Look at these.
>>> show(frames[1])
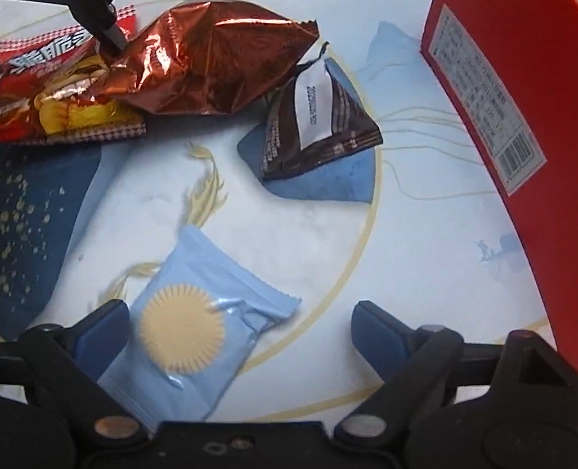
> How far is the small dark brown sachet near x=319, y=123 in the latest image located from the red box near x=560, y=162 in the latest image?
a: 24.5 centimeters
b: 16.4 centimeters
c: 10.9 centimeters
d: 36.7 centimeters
c
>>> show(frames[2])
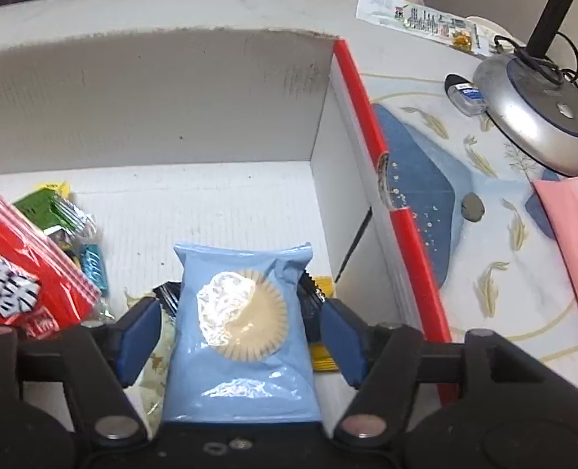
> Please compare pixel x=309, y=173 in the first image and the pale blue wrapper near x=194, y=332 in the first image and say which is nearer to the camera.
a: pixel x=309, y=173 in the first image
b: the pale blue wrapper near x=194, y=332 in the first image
b
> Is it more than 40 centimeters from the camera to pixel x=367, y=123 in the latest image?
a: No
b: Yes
a
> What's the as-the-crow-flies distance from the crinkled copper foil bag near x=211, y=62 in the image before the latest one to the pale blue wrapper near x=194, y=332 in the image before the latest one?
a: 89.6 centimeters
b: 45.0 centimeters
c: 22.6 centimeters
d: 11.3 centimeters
d
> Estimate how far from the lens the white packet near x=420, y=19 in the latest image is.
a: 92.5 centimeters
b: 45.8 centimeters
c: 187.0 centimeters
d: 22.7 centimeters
b
